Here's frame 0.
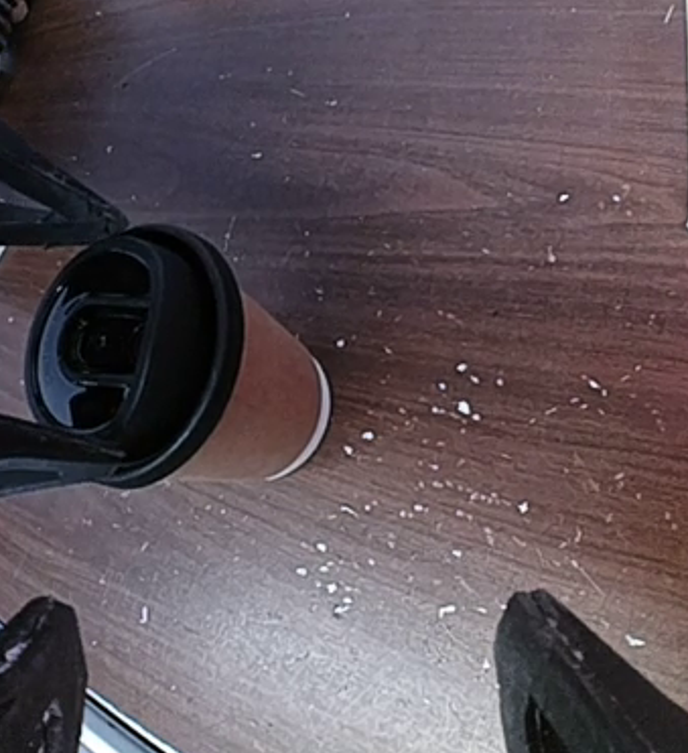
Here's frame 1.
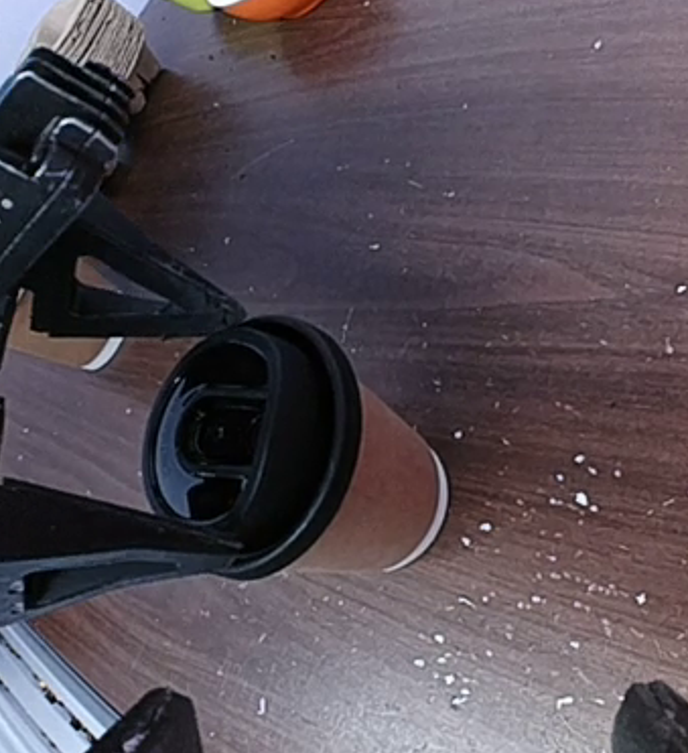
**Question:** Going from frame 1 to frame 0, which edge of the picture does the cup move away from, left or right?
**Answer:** Right

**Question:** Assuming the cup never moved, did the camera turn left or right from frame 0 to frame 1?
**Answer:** Left

